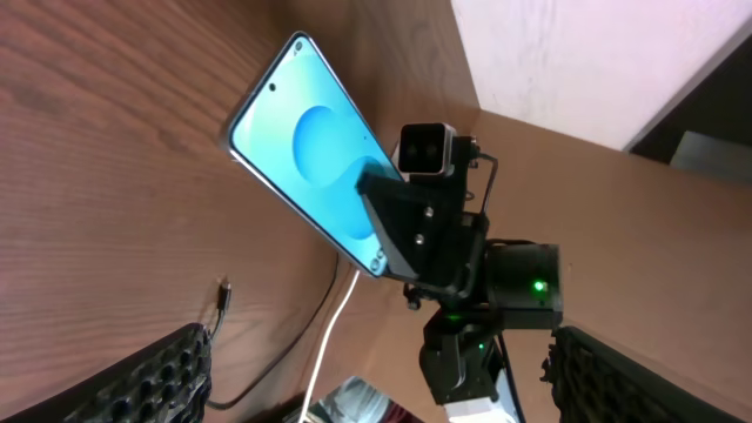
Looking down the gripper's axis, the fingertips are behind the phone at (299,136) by 10.4 cm.
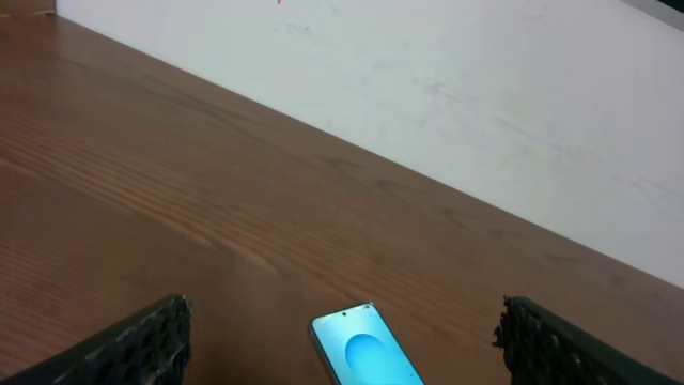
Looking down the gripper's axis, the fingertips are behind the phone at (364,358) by 11.6 cm.
